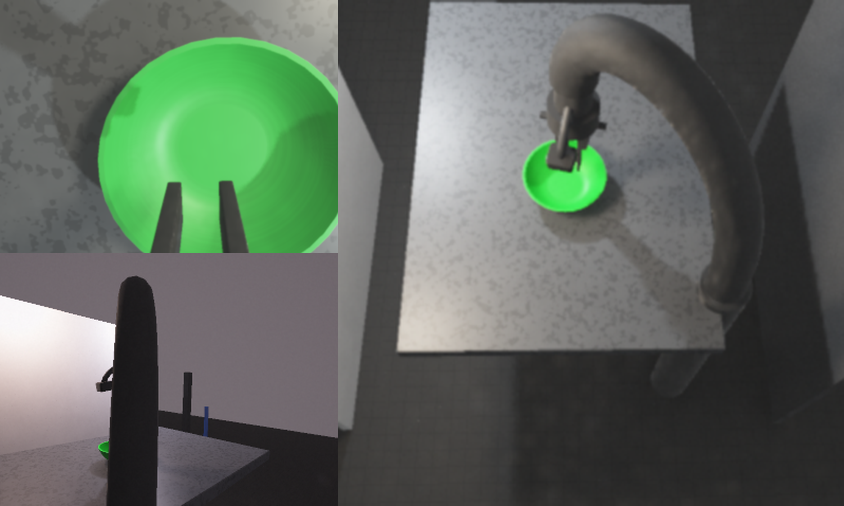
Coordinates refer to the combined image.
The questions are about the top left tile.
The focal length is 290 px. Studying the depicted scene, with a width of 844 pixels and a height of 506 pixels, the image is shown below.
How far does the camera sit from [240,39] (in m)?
0.140

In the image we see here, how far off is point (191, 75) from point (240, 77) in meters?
0.030

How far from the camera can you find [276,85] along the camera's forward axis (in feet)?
0.545

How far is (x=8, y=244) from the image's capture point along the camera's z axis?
23.6 cm

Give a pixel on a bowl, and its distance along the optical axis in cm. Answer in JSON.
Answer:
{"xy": [236, 136], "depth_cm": 18.9}

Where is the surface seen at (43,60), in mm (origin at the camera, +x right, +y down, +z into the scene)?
(-80, -43, 195)

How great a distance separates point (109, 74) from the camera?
19.3 centimetres

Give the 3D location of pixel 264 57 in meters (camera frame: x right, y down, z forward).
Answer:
(0.051, -0.037, 0.149)

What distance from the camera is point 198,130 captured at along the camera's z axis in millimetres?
191

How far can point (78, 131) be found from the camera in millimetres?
206

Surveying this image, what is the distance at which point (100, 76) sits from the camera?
19.4cm

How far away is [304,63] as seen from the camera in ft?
0.455
